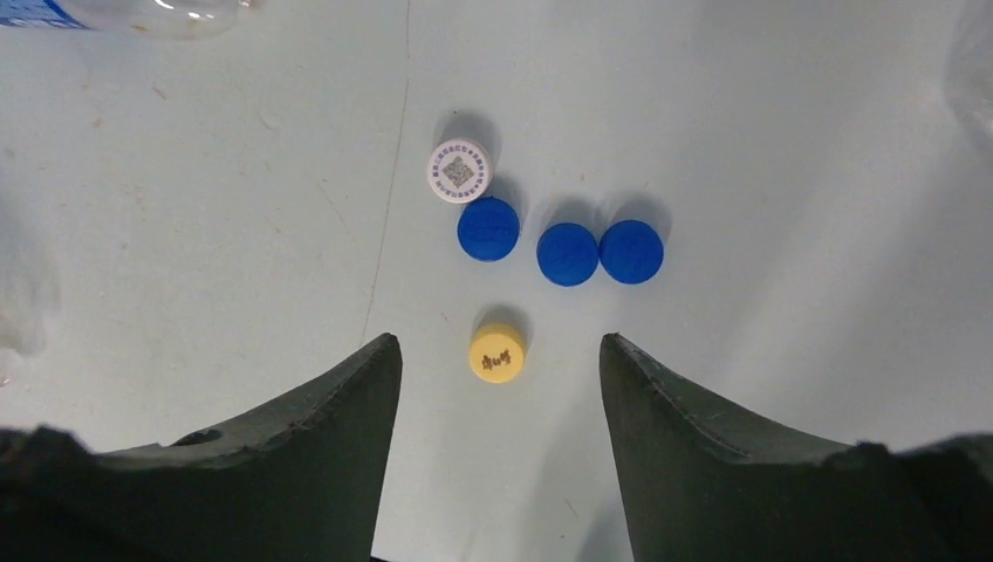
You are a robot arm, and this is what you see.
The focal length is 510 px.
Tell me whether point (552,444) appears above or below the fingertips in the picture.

below

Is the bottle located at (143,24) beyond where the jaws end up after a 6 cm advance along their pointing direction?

yes

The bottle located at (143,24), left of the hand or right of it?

left

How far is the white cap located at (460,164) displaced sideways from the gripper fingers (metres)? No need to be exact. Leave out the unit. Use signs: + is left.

0.02

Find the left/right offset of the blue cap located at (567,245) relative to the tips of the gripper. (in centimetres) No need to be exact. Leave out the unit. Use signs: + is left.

-3

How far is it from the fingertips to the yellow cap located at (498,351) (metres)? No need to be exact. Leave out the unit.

0.11

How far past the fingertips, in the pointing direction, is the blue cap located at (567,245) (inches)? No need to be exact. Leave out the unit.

3

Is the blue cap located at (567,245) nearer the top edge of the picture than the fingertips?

yes

